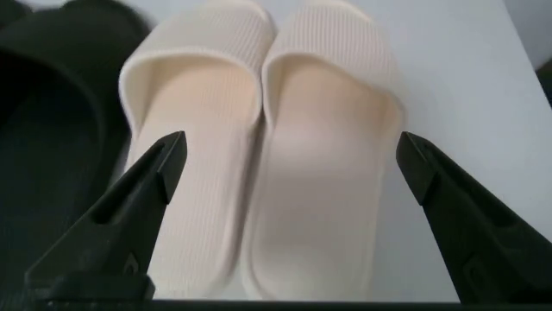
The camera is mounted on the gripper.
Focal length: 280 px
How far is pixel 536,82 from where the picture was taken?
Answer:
Approx. 258 mm
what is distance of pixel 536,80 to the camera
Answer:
Approx. 259 mm
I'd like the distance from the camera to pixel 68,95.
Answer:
Approx. 264 mm
